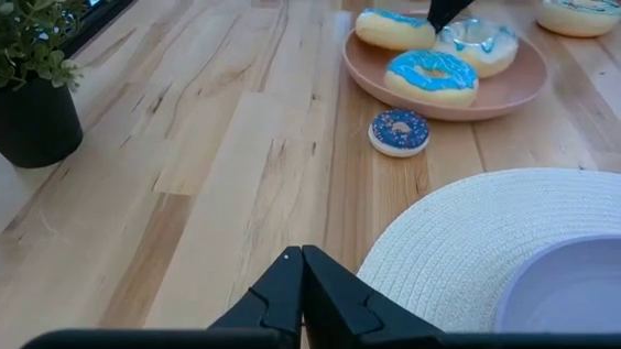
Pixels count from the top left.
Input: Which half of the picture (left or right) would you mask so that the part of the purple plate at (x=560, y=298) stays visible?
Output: left
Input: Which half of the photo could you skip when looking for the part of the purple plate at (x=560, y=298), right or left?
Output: left
